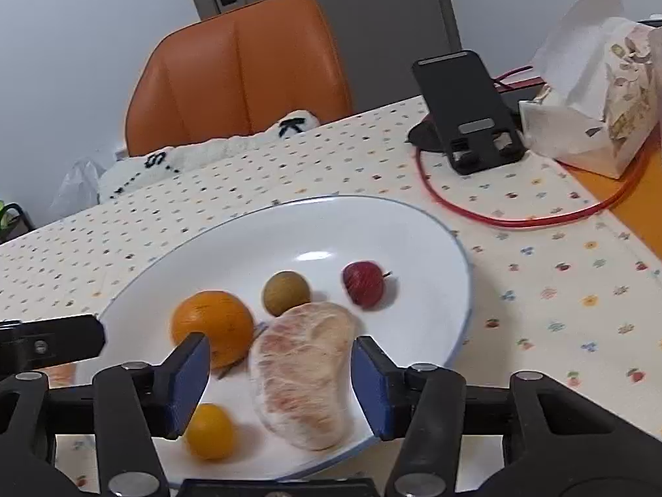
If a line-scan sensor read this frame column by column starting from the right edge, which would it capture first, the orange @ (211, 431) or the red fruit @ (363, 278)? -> the red fruit
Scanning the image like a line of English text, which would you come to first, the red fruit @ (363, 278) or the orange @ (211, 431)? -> the orange
